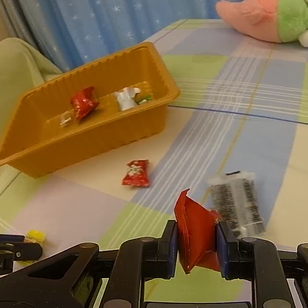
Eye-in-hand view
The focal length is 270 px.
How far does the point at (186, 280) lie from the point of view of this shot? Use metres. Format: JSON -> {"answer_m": 0.216}
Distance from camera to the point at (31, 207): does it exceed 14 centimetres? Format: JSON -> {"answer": true}
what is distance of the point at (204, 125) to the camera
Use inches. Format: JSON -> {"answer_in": 14.2}
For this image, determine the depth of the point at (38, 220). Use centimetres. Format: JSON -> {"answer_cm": 32.1}
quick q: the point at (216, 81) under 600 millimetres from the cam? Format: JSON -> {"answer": true}
